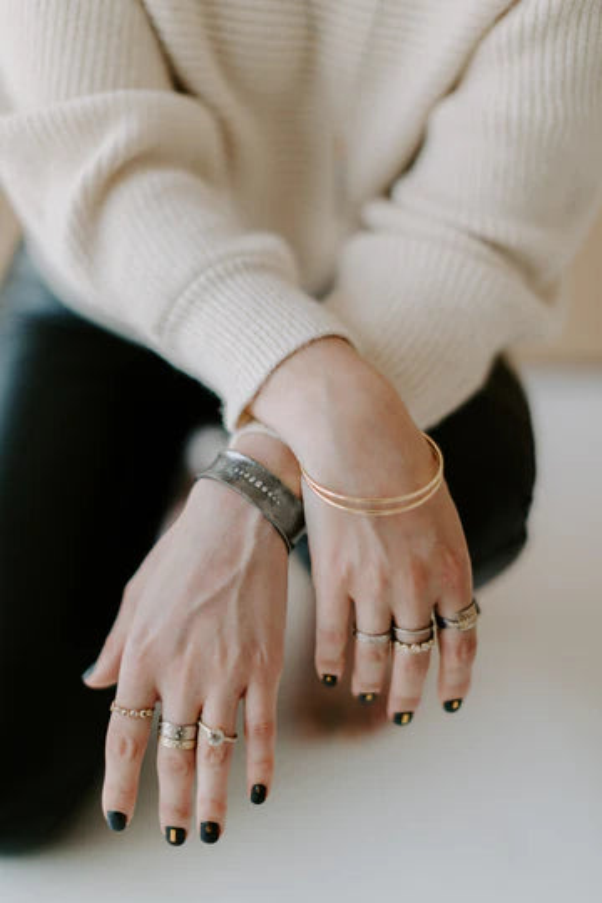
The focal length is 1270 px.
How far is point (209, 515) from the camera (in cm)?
63.1
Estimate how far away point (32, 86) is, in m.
0.67
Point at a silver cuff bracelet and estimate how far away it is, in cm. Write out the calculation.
Pixel: (260, 492)
Edges: (218, 455), (303, 530)
Apparent span = sqrt((303 - 218)^2 + (530 - 455)^2) = 113 px
True span: about 5.7 cm
Depth = focal length * true span / apparent span = 1270 * 5.7 / 113 = 64.1 cm
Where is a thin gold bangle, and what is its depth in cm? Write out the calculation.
Pixel: (377, 499)
Edges: (316, 494), (442, 477)
Apparent span = sqrt((442 - 316)^2 + (494 - 477)^2) = 127 px
True span: about 6.2 cm
Depth = focal length * true span / apparent span = 1270 * 6.2 / 127 = 62.0 cm
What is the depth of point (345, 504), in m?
0.62
